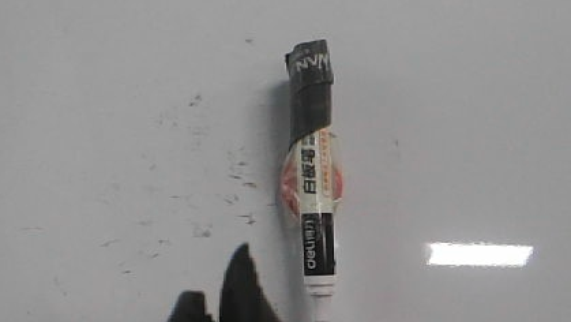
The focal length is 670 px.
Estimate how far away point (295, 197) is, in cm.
30.9
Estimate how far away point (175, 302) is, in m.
0.321
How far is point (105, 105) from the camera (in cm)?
33.9
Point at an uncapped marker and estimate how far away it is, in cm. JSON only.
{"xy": [314, 195], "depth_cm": 30.1}
